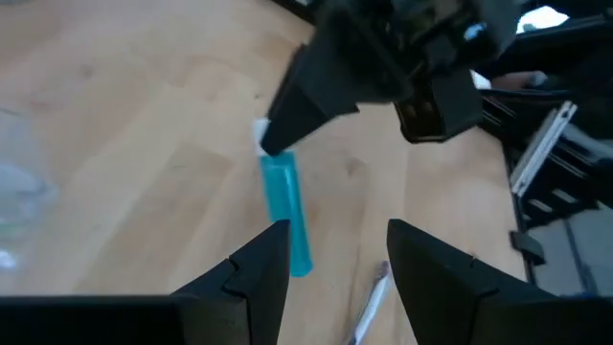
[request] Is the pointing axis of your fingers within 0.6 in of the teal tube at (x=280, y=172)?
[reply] No.
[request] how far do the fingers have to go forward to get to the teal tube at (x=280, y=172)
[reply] About 6.0 cm along the axis.
